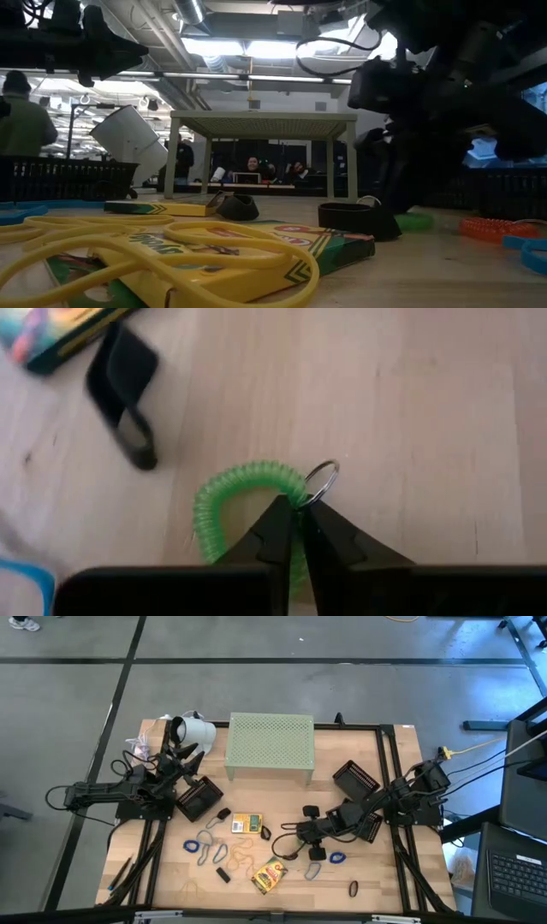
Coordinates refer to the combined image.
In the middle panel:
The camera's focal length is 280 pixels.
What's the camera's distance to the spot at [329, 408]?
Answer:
11.7 cm
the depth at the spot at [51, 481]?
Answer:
11.3 cm
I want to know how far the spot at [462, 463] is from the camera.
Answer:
11.2 cm
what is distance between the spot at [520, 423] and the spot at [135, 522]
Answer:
16.2 cm
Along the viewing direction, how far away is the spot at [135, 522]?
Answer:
10.9 cm
